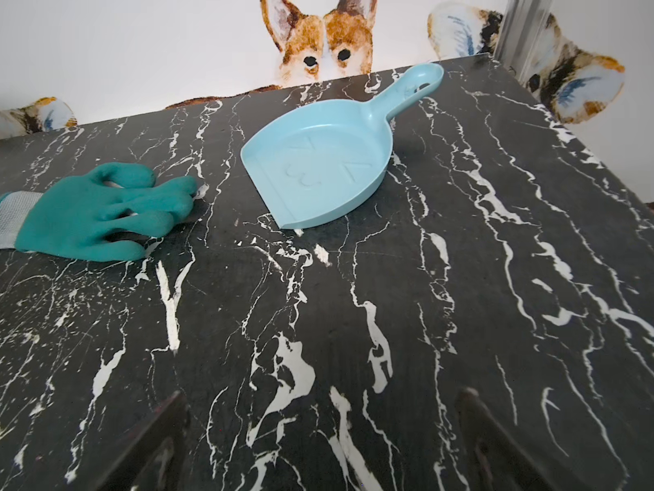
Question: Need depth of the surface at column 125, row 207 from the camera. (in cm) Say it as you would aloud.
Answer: Twenty-four centimetres

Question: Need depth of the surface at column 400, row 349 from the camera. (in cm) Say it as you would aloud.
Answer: Sixteen centimetres

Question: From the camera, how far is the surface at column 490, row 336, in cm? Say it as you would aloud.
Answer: Sixteen centimetres

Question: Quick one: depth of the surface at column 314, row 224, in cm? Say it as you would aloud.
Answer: Twenty-three centimetres

